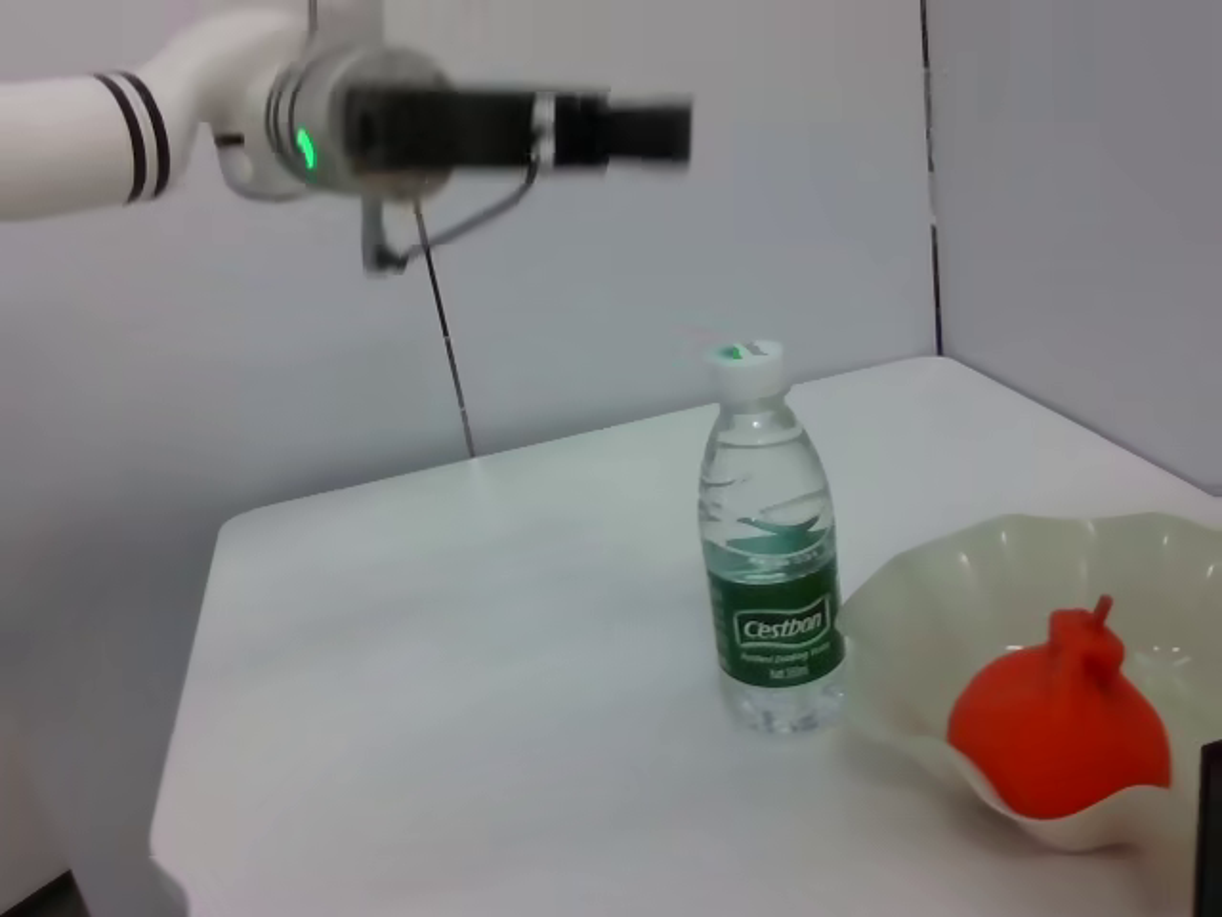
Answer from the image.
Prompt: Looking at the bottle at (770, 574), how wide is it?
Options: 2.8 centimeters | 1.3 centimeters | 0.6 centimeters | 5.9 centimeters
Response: 5.9 centimeters

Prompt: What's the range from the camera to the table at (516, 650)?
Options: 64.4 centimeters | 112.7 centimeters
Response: 64.4 centimeters

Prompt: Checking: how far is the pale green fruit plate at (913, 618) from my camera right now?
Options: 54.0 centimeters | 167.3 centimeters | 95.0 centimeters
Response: 54.0 centimeters

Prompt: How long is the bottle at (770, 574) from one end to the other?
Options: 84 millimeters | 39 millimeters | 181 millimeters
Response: 181 millimeters

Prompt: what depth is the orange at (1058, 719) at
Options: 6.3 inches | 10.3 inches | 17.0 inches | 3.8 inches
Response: 17.0 inches

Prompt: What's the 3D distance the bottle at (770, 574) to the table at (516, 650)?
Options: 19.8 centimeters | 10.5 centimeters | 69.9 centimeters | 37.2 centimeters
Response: 19.8 centimeters

